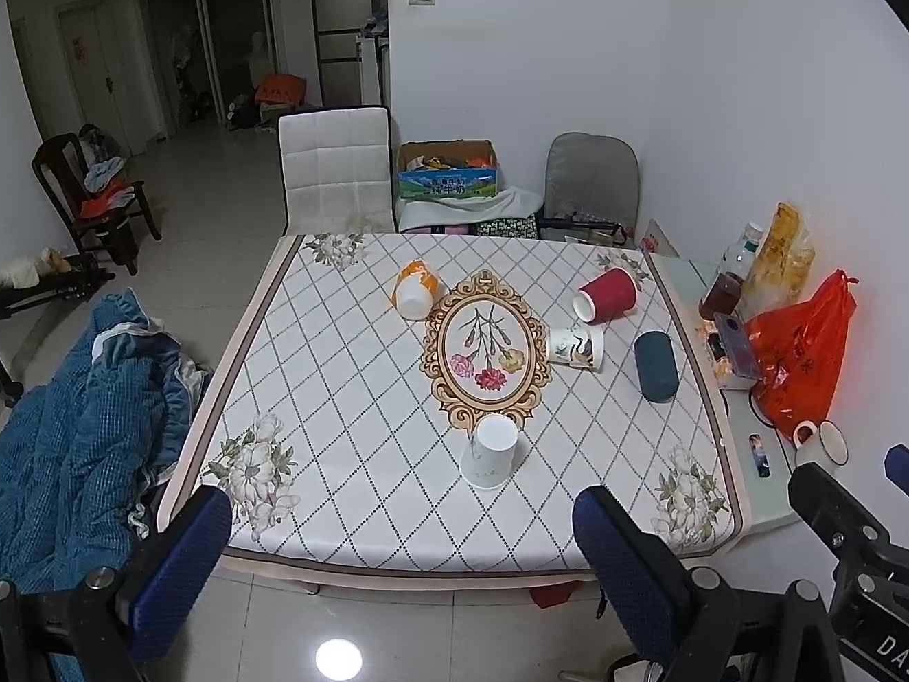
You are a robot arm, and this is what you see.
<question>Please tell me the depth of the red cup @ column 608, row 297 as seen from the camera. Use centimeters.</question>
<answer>Roughly 63.6 centimeters.</answer>
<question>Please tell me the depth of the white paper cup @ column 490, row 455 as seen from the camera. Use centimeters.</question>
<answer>Roughly 44.5 centimeters.</answer>
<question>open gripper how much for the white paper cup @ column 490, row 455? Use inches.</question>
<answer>Best guess: 2.1 inches.</answer>
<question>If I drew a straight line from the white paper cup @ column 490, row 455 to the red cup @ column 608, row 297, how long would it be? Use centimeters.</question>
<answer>About 37.9 centimeters, straight-line.</answer>
